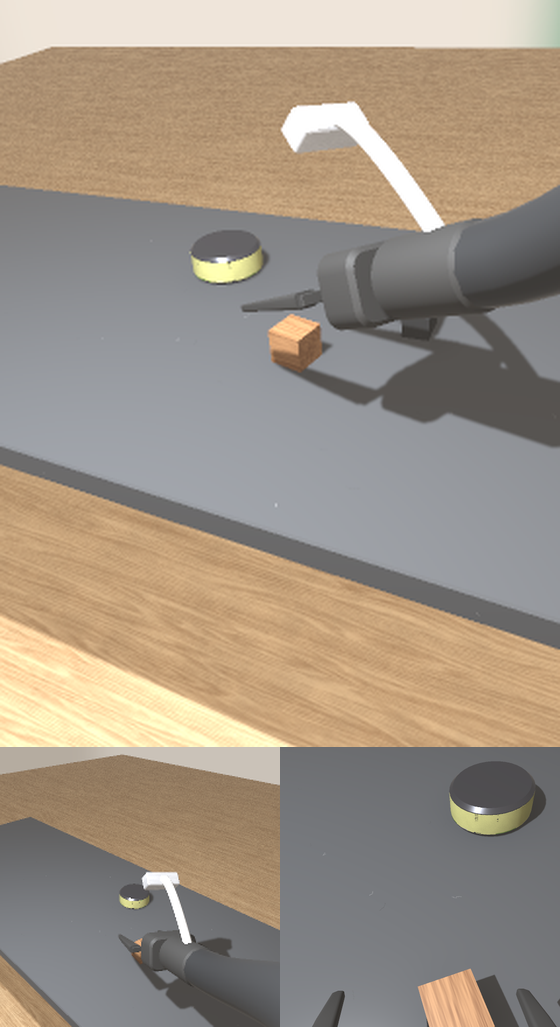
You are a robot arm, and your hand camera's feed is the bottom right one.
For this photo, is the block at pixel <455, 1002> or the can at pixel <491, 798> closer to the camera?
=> the block
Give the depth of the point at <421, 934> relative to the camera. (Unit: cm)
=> roughly 25 cm
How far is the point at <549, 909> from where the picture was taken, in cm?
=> roughly 24 cm
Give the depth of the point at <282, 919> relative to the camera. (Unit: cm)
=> roughly 28 cm
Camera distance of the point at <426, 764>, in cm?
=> roughly 39 cm
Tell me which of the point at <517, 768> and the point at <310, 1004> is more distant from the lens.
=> the point at <517, 768>
